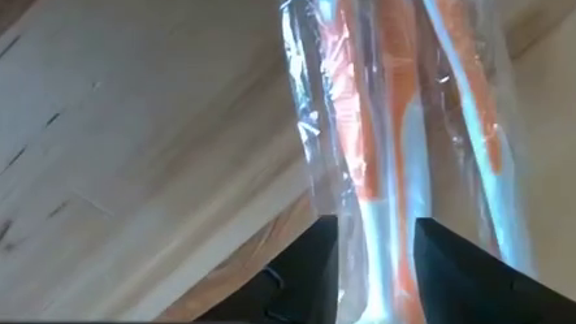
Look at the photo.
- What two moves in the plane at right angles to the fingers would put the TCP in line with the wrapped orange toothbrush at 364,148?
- 0.1 inches to the left, 0.7 inches up
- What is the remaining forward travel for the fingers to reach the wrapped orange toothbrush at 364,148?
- 0.6 inches
